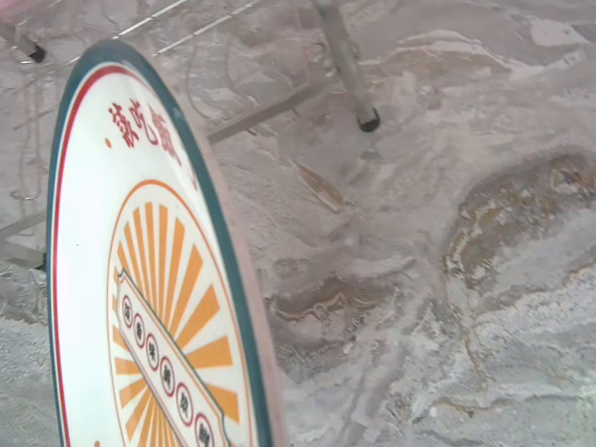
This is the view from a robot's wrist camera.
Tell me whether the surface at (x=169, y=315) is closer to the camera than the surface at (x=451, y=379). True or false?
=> true
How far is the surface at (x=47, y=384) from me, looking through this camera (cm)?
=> 38.2
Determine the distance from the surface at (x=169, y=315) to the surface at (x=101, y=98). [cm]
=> 7.4
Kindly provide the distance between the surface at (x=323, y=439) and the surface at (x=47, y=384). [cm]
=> 24.4
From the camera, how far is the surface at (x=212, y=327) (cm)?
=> 12.8
